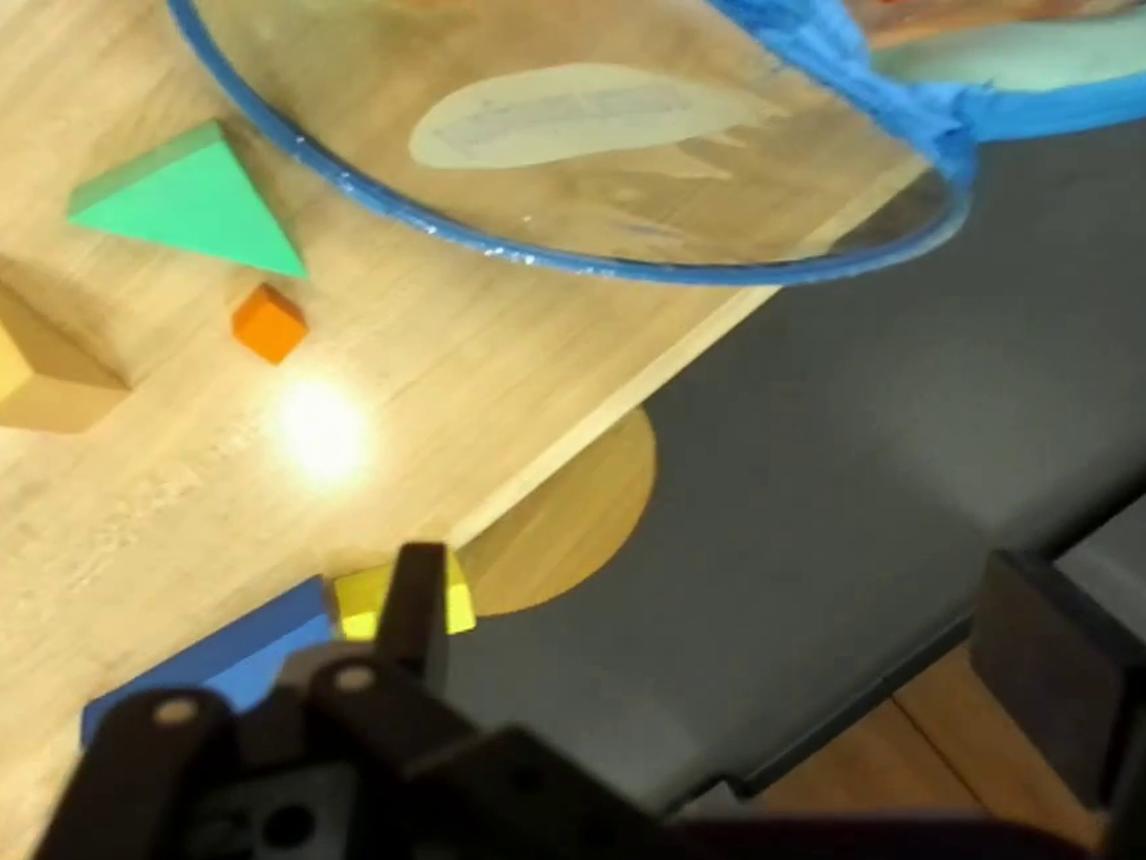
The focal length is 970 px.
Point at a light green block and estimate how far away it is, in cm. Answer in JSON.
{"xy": [192, 209], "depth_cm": 41.4}
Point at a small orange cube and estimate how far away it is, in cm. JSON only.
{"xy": [269, 324], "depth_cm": 46.8}
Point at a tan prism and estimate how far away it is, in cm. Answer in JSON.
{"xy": [1, 349], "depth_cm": 41.1}
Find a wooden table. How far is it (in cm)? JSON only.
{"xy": [193, 491], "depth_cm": 52.9}
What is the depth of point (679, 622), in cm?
234.5
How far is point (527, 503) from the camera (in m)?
1.069
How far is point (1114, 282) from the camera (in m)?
2.202
